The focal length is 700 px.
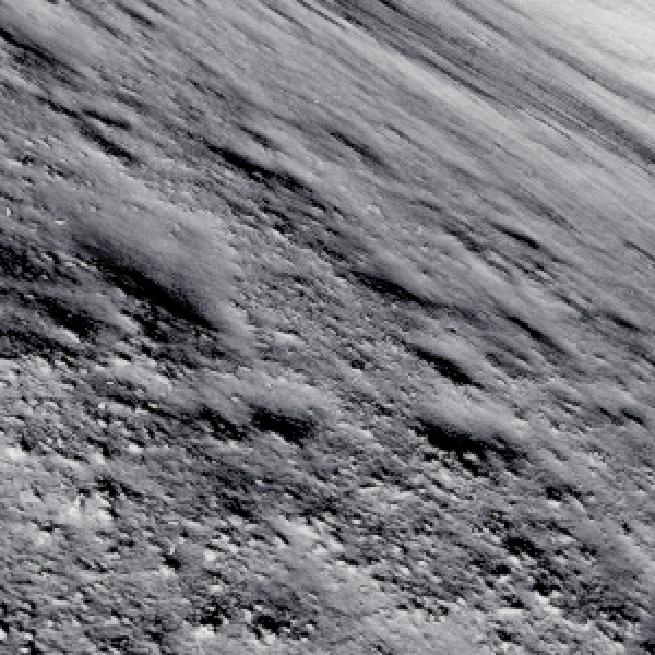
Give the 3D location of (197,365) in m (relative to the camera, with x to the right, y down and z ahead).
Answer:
(-0.78, 0.27, 4.56)

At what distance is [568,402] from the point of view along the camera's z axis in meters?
6.33

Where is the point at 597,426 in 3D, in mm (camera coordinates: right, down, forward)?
(2529, 931, 6163)

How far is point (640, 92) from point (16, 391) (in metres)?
62.6

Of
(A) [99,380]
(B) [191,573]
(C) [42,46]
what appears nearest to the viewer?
(B) [191,573]

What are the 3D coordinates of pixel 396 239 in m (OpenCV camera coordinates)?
(0.82, -0.94, 7.94)

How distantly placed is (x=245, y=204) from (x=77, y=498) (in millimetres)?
4115

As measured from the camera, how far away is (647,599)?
430cm

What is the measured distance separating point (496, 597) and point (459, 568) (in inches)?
10.6

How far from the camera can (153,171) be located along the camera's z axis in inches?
264

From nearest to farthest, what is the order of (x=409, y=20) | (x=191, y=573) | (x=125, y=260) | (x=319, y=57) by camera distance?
(x=191, y=573)
(x=125, y=260)
(x=319, y=57)
(x=409, y=20)

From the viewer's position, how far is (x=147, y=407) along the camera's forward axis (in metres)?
4.06

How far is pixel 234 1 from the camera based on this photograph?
1472 centimetres

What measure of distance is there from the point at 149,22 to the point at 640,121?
38.0 metres

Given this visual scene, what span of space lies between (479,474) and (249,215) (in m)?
3.36

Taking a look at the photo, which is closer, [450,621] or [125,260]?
[450,621]

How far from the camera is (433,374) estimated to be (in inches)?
225

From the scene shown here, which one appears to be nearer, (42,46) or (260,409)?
(260,409)

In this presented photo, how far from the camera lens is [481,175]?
1231 cm

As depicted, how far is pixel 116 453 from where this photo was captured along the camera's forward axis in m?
3.68

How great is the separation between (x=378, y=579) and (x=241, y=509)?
2.67 ft

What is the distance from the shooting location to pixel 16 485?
328 centimetres

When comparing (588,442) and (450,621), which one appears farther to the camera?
(588,442)
